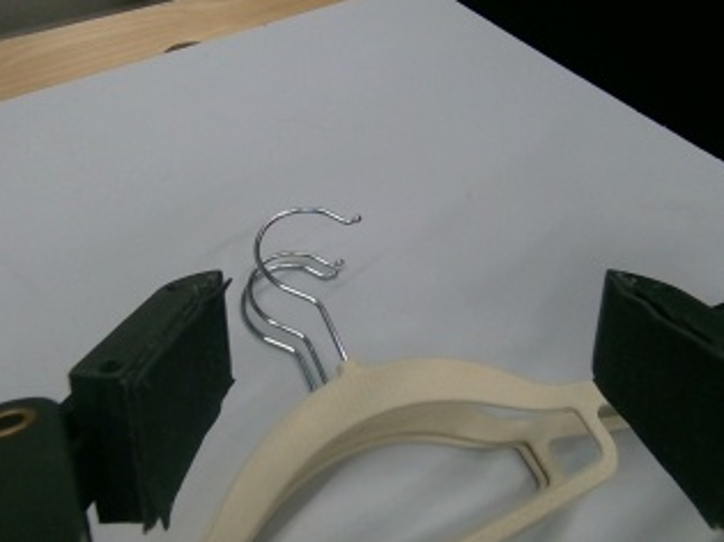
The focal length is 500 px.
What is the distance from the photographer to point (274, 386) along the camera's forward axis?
0.215 metres

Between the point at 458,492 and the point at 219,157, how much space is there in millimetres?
220

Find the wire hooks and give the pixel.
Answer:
(293, 281)

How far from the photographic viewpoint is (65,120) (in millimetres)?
290

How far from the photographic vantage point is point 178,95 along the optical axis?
0.321 metres

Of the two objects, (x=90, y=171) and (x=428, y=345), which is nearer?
(x=428, y=345)

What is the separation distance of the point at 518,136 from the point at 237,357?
0.846 ft

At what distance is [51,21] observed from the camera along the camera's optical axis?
1.366 meters

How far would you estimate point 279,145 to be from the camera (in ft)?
1.013

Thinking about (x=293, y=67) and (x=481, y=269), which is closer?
(x=481, y=269)

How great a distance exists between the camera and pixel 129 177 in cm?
27.2

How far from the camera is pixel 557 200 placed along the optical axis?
0.325 metres

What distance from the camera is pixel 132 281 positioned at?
234 millimetres

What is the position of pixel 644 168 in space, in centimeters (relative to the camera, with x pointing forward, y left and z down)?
(36.5, -20.8, -7.5)

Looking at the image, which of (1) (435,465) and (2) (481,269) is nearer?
(1) (435,465)

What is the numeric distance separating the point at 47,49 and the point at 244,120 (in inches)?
6.68

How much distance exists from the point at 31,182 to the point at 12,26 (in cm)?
144.1

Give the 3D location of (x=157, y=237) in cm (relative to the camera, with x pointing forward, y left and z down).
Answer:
(25.2, 10.3, -1.7)
